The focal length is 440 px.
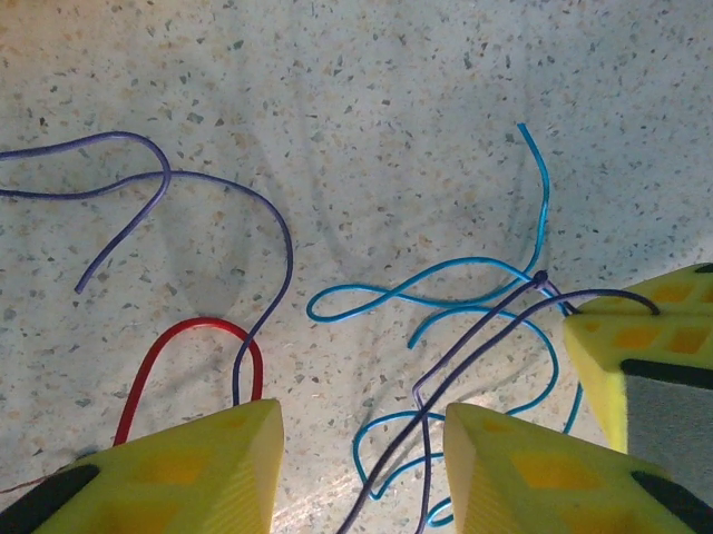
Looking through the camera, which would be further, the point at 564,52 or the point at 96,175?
the point at 564,52

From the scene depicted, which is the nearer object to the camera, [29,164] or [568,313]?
[29,164]

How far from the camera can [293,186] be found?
148 millimetres

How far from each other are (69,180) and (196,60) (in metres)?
0.055

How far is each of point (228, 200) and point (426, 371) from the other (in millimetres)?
92

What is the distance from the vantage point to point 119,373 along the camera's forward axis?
0.458ft

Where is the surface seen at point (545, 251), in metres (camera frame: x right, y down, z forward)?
(0.073, -0.006, 0.167)

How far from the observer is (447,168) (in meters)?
0.158

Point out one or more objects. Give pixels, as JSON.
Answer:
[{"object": "lilac wire", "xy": [224, 181]}, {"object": "dark purple wire", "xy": [467, 362]}, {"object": "teal wire", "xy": [446, 267]}, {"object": "red wire", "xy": [201, 320]}]

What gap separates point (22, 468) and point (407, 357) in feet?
0.424

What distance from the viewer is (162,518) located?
0.061 meters

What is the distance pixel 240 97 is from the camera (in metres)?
0.143

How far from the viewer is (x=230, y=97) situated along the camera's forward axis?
0.467 ft

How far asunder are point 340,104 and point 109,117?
7.4 centimetres

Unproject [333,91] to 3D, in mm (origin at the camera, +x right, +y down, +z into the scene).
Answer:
(-8, -60, 149)

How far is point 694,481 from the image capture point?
100 millimetres

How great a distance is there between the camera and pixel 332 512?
155 mm

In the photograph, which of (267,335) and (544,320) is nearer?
(267,335)
